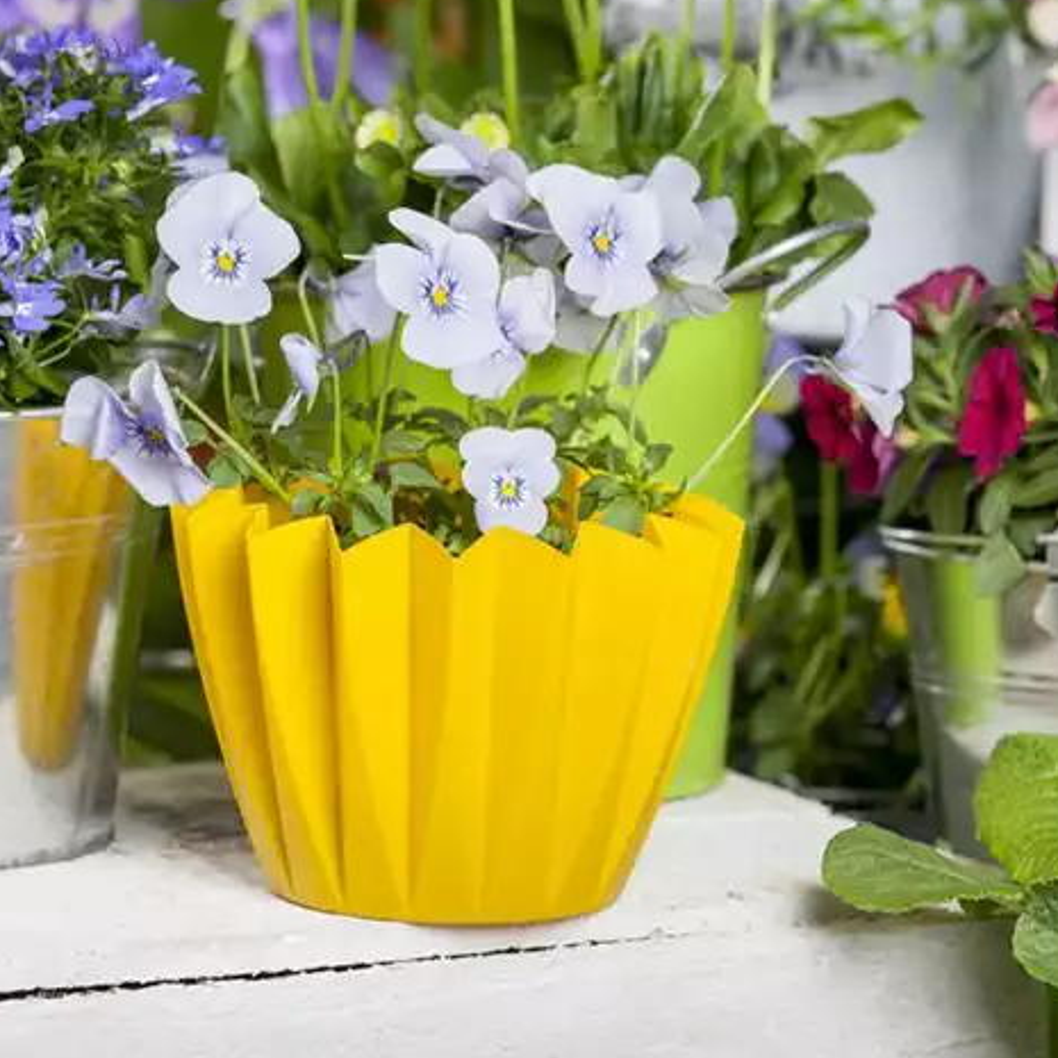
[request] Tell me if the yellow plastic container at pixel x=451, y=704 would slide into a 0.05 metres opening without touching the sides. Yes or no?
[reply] no
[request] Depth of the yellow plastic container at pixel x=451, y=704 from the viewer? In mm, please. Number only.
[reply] 1118
